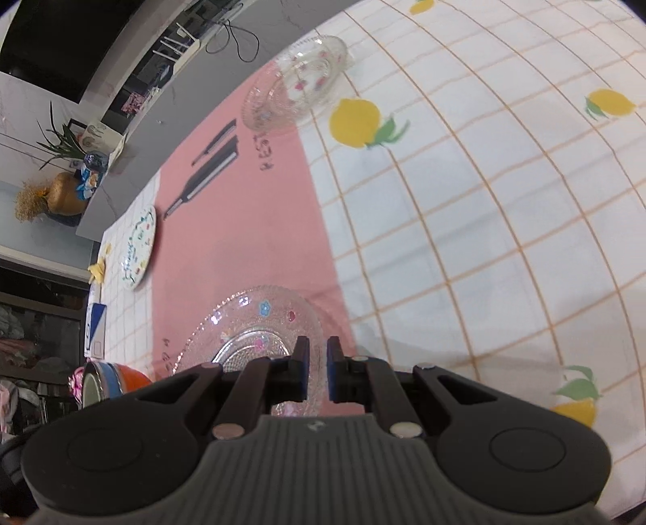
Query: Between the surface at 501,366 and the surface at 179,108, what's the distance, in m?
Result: 1.611 m
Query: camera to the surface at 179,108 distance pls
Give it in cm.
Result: 124.1 cm
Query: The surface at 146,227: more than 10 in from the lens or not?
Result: yes
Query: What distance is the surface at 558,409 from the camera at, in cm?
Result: 11.1 cm
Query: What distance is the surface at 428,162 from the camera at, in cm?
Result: 19.2 cm
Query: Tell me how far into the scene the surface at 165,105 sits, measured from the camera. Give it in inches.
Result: 47.0 in
